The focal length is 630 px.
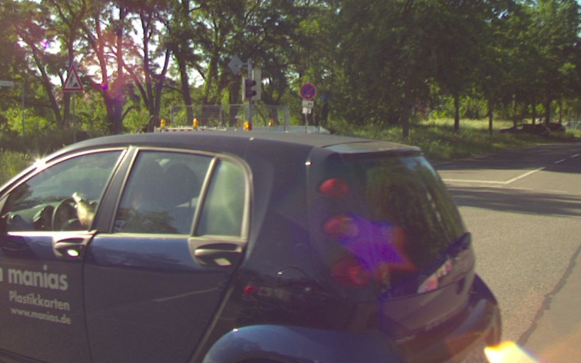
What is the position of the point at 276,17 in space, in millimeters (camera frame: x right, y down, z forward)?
(-857, -9505, 37269)

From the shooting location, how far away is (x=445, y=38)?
90.7 feet

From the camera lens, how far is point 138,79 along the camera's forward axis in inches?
1691

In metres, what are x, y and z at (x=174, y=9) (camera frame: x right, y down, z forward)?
(-7.70, -11.23, 40.71)

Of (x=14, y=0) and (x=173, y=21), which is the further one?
(x=173, y=21)

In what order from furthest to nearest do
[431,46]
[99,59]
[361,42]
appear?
1. [99,59]
2. [361,42]
3. [431,46]

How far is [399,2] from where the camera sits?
92.5ft

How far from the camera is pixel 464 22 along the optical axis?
2835 centimetres

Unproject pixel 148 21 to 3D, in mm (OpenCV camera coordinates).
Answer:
(-9436, -10439, 40503)

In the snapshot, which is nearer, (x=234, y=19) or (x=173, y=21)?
(x=234, y=19)

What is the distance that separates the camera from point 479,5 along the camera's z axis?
1129 inches

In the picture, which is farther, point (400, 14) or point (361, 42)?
point (361, 42)

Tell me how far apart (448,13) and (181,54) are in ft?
52.9

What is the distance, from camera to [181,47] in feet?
127

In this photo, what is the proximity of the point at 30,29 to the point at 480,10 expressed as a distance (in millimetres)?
23008

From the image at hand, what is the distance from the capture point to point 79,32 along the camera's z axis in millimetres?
39742

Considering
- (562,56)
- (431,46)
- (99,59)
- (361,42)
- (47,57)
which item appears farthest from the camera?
(562,56)

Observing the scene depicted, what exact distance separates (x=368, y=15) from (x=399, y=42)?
6.41ft

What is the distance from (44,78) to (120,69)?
4.73m

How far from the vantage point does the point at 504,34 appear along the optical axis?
1534 inches

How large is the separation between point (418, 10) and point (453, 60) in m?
3.98

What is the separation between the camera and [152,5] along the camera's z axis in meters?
34.1

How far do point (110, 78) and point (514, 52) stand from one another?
26859mm
